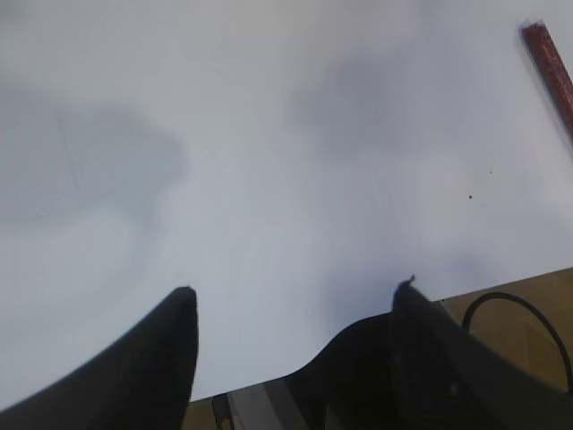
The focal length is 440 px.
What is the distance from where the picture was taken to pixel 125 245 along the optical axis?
26.5 centimetres

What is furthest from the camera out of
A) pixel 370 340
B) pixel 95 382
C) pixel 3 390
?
pixel 370 340

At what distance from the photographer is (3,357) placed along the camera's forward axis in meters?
0.253

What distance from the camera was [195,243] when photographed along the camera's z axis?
274mm

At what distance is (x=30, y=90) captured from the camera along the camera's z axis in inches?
9.84

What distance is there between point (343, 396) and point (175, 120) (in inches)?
8.45

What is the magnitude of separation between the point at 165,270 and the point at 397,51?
0.209 metres

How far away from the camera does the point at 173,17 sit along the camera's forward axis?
0.870 ft

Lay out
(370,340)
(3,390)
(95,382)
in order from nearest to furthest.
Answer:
(95,382)
(3,390)
(370,340)

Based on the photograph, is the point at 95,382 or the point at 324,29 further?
the point at 324,29

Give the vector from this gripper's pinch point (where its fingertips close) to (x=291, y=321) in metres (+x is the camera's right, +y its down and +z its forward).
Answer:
(0.001, 0.048, 0.170)

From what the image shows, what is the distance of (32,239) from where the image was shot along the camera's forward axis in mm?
254

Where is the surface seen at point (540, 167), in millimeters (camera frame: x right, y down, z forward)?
(187, -24, 327)

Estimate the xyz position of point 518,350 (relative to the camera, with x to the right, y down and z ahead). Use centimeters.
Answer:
(48.3, 31.4, 92.5)

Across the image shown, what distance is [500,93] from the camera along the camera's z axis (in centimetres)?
31.7

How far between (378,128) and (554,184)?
0.146 metres

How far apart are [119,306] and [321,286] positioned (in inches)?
5.00

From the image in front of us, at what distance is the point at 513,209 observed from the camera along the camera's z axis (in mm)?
324

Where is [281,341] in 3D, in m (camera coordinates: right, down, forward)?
(-0.003, 0.093, 0.290)

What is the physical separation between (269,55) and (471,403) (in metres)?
0.244

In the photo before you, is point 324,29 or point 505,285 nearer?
point 324,29

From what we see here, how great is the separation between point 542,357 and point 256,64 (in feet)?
3.097

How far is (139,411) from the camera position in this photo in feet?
0.257

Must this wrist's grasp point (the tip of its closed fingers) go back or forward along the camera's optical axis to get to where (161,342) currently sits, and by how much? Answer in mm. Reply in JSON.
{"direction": "back", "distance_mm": 30}

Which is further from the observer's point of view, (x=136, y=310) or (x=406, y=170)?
(x=406, y=170)

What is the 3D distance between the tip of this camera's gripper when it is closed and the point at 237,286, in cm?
16.6

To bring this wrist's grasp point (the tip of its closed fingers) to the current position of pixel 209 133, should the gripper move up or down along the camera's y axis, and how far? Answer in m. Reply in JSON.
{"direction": "up", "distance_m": 0.073}
